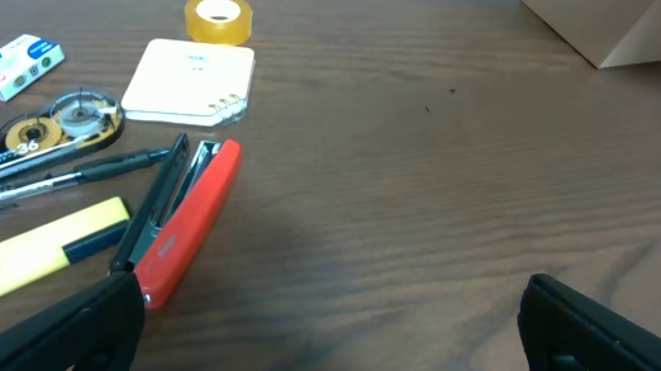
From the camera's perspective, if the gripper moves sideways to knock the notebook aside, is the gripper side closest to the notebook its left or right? left
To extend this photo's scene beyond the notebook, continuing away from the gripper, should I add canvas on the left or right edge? left
